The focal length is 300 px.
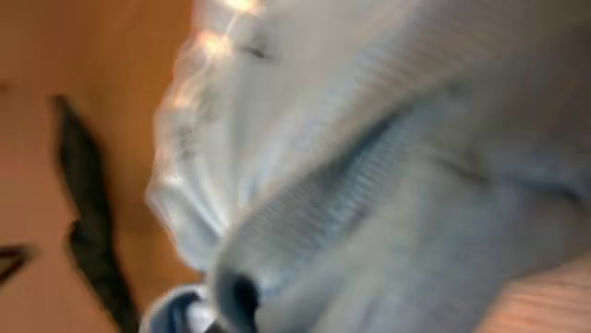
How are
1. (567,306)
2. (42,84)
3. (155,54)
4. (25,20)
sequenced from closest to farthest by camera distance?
(567,306) → (155,54) → (25,20) → (42,84)

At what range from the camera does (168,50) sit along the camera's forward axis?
0.23 metres

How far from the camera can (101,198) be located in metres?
0.44

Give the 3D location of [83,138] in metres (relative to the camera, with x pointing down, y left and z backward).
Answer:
(-0.037, 0.288, -0.408)

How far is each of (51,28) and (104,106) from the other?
13.3 cm

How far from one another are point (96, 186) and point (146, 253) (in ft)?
0.42

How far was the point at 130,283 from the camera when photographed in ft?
1.58

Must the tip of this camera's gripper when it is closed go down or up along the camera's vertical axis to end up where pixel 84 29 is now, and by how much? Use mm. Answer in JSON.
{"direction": "up", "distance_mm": 175}

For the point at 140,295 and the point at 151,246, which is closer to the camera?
the point at 151,246

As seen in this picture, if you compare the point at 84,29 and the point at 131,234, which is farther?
the point at 131,234

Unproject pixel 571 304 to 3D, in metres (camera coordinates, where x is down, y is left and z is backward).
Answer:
(0.054, -0.109, -0.116)

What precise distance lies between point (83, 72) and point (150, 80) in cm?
14.8

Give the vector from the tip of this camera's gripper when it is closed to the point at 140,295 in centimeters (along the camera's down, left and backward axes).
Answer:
(16.9, 23.8, -37.1)

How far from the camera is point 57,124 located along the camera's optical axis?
0.45m

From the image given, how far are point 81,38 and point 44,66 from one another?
0.15 m

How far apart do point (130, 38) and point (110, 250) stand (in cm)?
36.8

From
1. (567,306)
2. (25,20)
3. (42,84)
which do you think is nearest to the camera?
(567,306)

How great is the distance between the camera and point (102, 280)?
1.582ft

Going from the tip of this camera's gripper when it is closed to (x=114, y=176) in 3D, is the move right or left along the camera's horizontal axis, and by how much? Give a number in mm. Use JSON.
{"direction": "left", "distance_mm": 228}

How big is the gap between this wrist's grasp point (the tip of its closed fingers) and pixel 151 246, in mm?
341

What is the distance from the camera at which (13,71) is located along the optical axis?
0.52 meters

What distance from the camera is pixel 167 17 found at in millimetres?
214

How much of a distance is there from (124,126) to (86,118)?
0.10 metres

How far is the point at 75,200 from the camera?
0.45 meters

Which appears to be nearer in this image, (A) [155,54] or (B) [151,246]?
(A) [155,54]

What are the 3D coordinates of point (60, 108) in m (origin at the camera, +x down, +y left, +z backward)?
(-0.081, 0.335, -0.427)

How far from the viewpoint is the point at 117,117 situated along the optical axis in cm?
32.0
